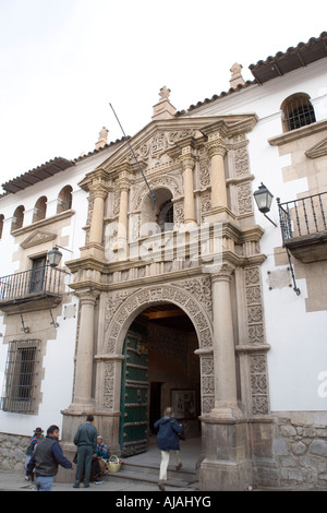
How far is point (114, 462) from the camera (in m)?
8.180
